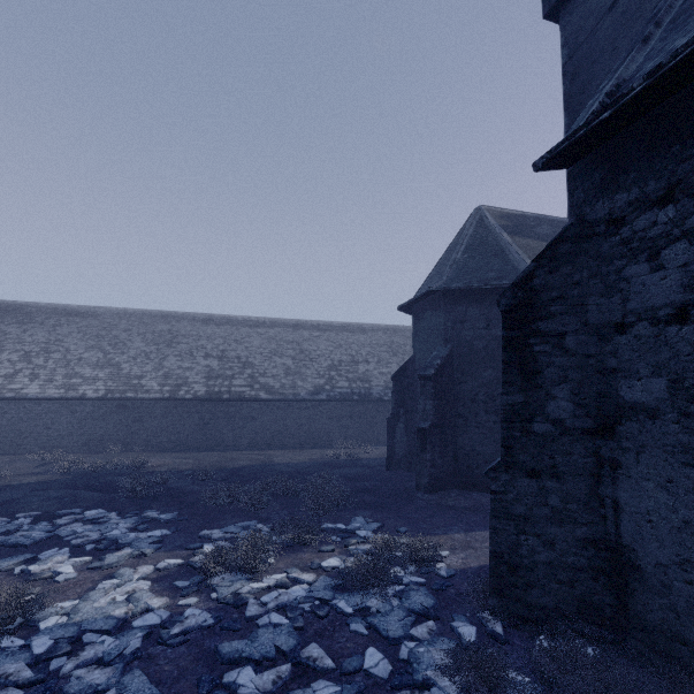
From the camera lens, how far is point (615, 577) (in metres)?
4.97

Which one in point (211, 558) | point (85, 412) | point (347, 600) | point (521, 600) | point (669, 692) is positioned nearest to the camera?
point (669, 692)

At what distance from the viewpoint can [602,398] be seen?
207 inches

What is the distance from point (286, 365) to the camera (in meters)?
25.3

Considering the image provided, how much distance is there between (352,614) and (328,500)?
5746 mm

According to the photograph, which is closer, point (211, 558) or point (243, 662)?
point (243, 662)

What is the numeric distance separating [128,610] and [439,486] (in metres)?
9.64

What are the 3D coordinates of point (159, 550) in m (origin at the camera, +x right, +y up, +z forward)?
(-3.99, -4.35, 8.04)

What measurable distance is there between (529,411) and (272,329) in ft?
81.0

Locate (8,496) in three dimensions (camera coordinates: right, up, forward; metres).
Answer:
(-10.58, -4.68, 11.88)

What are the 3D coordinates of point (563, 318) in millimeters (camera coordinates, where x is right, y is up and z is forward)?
(3332, 443, 5568)

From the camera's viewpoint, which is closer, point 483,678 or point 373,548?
point 483,678

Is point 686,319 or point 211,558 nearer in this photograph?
point 686,319

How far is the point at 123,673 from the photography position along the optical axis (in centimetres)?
455

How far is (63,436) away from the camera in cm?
1991

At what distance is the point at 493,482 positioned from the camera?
5.76 meters

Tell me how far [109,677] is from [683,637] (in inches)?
262

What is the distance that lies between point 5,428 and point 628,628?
2569 cm

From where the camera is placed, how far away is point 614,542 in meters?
5.03

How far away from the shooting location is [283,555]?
783cm

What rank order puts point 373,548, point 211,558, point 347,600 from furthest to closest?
point 373,548 > point 211,558 > point 347,600

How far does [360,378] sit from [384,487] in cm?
1244

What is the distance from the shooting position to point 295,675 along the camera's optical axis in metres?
4.58
